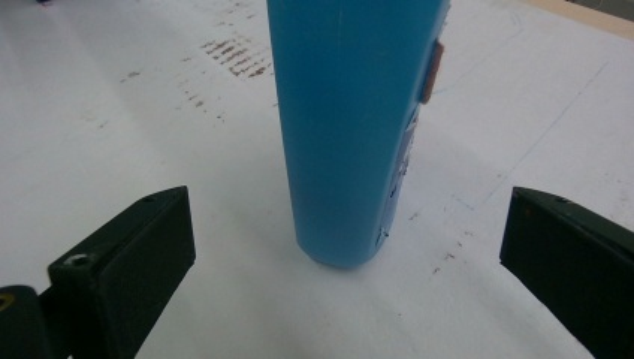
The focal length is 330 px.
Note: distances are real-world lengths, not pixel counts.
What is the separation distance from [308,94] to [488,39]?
273mm

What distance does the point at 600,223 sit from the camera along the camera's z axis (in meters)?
0.07

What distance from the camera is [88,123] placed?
233mm

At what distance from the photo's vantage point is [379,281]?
6.27 inches

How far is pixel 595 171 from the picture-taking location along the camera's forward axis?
0.20m

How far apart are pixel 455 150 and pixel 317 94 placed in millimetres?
156

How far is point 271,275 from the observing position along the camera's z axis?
162 millimetres

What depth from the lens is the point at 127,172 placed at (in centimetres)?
20.4

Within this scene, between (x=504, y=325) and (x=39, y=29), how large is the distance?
1.466 ft

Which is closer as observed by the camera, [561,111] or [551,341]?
[551,341]

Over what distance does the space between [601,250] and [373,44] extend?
0.06 m

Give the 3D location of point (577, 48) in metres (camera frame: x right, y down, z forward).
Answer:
(0.221, -0.110, 0.272)

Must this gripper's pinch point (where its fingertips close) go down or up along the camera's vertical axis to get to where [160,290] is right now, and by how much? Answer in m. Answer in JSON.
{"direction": "down", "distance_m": 0.020}

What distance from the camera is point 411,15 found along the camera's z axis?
66mm

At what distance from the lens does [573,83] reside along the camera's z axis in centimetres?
24.6

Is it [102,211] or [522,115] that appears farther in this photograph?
[522,115]

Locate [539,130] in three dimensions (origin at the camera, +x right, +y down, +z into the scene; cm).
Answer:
(15.0, -3.2, 21.7)

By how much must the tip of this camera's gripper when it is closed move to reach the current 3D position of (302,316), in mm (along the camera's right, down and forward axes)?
(-15, 57, 38)

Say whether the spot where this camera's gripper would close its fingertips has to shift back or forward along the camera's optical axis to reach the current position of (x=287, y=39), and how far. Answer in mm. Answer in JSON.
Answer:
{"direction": "back", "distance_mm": 38}

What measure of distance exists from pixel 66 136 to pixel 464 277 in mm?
267

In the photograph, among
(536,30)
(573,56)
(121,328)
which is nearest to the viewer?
(121,328)

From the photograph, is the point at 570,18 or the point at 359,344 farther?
the point at 570,18

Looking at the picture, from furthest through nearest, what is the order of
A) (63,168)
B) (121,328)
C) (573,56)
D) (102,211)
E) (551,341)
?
1. (573,56)
2. (63,168)
3. (102,211)
4. (551,341)
5. (121,328)

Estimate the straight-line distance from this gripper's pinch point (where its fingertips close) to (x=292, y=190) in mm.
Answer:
23

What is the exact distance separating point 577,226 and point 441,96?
18.8 cm

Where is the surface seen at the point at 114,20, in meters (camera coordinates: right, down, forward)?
(-0.202, -0.159, 0.322)

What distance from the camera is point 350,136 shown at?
89 millimetres
